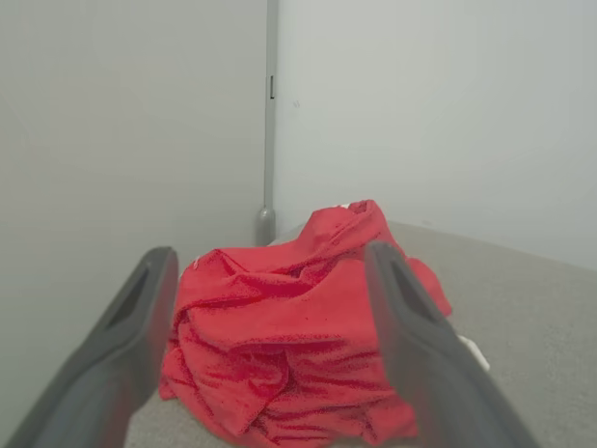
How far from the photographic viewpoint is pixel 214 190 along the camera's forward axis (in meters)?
0.692

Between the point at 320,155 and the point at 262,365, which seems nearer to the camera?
the point at 262,365

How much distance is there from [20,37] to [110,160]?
151 mm

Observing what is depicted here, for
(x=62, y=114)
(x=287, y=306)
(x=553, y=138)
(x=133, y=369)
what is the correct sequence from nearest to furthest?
1. (x=133, y=369)
2. (x=287, y=306)
3. (x=62, y=114)
4. (x=553, y=138)

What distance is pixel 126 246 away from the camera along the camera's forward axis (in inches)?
22.02

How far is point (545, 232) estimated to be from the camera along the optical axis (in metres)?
0.650

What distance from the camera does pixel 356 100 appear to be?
716 millimetres

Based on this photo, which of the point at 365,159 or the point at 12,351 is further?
the point at 365,159

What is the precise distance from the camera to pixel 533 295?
0.416 metres

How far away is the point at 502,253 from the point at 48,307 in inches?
18.61

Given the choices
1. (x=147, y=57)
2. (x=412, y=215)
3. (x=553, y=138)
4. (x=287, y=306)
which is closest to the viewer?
(x=287, y=306)

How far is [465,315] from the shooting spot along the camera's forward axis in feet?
1.265

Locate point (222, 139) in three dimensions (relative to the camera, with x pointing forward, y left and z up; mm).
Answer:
(682, 111, 122)

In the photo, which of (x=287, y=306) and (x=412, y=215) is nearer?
(x=287, y=306)

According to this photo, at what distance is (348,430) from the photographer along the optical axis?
26.6cm

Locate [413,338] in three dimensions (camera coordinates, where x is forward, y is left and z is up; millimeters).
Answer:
(78, -19, -19)

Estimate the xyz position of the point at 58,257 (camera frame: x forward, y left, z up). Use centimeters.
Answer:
(47.7, 24.5, -3.4)

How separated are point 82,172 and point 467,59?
1.622ft

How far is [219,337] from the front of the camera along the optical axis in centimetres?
28.0

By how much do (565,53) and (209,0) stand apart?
17.43 inches

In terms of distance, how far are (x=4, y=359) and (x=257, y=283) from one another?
0.991 ft

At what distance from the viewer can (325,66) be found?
0.721 meters

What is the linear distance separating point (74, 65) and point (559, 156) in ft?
1.905
